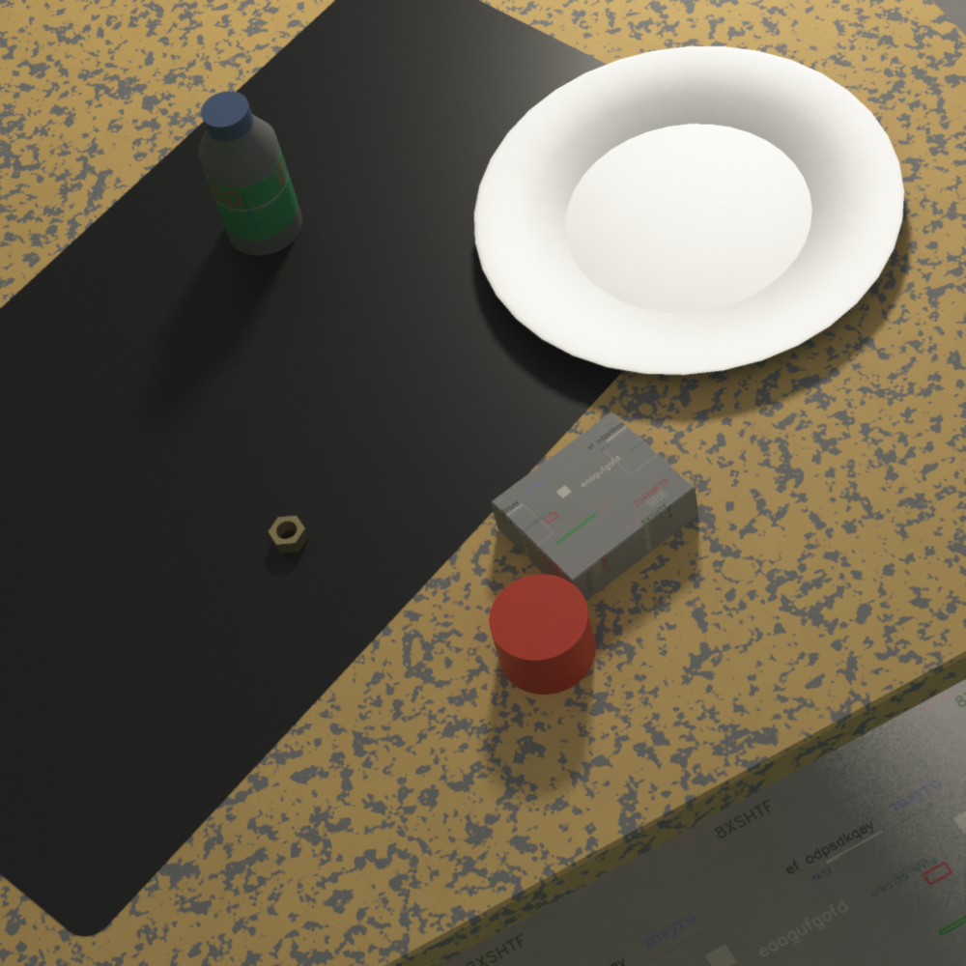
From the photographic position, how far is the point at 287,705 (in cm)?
132.3

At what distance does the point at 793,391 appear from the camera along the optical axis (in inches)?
54.86

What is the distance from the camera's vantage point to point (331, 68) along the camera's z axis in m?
1.603

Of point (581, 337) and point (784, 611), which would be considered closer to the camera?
point (784, 611)

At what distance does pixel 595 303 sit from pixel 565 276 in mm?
30

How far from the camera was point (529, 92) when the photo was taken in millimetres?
1562

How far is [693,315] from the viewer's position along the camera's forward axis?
1.430 meters

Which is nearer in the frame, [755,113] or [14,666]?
[14,666]

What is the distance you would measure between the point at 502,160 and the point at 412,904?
1.676ft

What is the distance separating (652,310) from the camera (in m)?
1.438

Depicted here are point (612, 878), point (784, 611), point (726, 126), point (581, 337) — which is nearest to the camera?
point (784, 611)

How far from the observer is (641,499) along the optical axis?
1330 millimetres

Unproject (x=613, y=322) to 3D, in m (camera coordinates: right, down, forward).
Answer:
(0.080, -0.098, 1.430)

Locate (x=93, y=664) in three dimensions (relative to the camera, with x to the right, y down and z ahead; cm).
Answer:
(-22.6, 10.5, 135.8)

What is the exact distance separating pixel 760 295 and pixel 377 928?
460 mm

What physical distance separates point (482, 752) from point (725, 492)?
21.4 centimetres

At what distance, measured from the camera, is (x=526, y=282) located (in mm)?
1453

